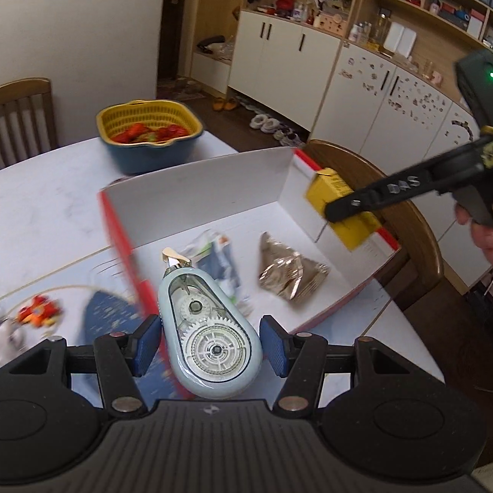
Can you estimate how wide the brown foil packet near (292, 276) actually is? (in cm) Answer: 5.7 centimeters
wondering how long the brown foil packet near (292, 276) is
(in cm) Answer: 8.3 centimeters
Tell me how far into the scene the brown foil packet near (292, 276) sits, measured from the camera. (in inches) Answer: 12.7 inches
